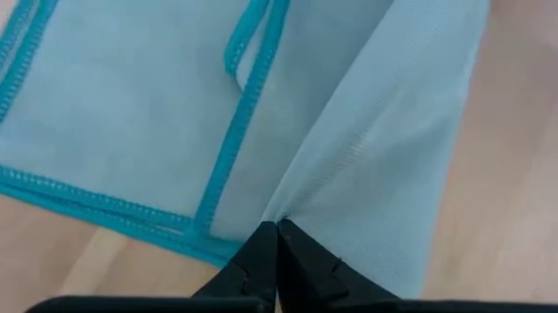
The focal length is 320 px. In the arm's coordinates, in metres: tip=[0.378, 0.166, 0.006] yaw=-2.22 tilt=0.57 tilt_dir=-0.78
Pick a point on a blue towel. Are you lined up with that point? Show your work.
Blue towel: pixel (285, 204)
Going straight down, the gripper lands at: (269, 236)
Offset right in the image ≈ 0.004 m
Offset up in the image ≈ 0.011 m
Image right, in the arm's axes = (cos(yaw), sin(yaw)) = (cos(-2.22), sin(-2.22)) = (-0.605, -0.797)
Image up, in the arm's axes = (-sin(yaw), cos(yaw)) = (0.797, -0.605)
Move = offset right · image right + offset up · image up = 0.004 · (-0.605, -0.797) + 0.011 · (0.797, -0.605) = (0.006, -0.010) m
Goal = tip + move = (0.378, 0.166) + (0.006, -0.010) = (0.384, 0.156) m
Distance to move = √(0.006² + (-0.010)²) = 0.012 m
Lined up (within 0.02 m)? 0.012 < 0.02, so yes
